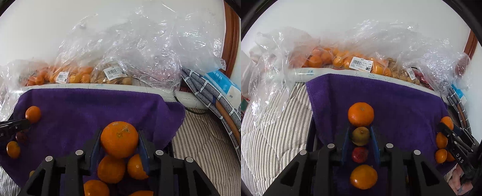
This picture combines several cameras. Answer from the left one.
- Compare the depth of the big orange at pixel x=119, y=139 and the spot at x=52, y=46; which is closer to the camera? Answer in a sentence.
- Between the big orange at pixel x=119, y=139 and the spot at x=52, y=46, the one closer to the camera is the big orange at pixel x=119, y=139.
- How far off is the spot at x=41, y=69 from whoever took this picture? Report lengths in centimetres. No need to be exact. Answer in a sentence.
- The spot at x=41, y=69 has a depth from the camera of 31 cm.
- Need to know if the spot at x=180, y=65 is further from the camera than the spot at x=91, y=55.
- no
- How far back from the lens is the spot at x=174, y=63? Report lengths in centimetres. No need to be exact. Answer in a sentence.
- Relative to the camera, the spot at x=174, y=63 sits at a depth of 18 cm.
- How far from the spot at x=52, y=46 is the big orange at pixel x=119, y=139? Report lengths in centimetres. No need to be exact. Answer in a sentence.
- In the real scene, the big orange at pixel x=119, y=139 and the spot at x=52, y=46 are separated by 41 cm, point to point.
